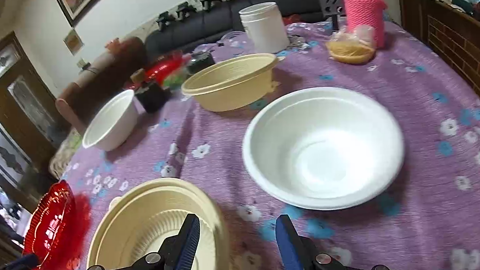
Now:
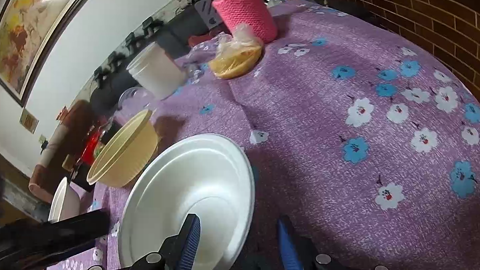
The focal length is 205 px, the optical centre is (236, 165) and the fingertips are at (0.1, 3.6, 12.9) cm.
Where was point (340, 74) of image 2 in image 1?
[438, 98]
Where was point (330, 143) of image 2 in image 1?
[430, 138]
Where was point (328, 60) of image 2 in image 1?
[430, 84]
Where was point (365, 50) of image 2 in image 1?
[454, 89]
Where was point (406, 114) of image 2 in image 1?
[475, 139]
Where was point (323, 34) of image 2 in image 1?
[424, 64]
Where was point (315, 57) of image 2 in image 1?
[421, 78]
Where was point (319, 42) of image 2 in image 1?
[420, 68]
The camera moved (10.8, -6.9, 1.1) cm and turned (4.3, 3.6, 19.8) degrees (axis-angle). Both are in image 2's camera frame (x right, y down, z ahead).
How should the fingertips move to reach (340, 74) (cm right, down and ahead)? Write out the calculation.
Match in image 1: (438, 98)
Lens distortion: too large to triangulate
Depth ≈ 17.0 cm
Right of the camera ≈ 10.4 cm
Down from the camera ≈ -9.1 cm
Offset = (right, down, depth) - fingertips = (10.4, -9.1, 17.0) - (0.1, 3.6, 12.9) = (10.3, -12.7, 4.1) cm
Would closing now pinch that exact spot? no
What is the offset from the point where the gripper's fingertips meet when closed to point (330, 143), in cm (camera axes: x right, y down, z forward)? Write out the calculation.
Match in image 1: (430, 138)
Lens distortion: too large to triangulate
Depth ≈ 14.8 cm
Right of the camera ≈ 7.4 cm
Down from the camera ≈ -1.8 cm
Offset = (right, down, depth) - fingertips = (7.4, -1.8, 14.8) - (0.1, 3.6, 12.9) = (7.3, -5.4, 1.9) cm
Would closing now pinch that exact spot? no
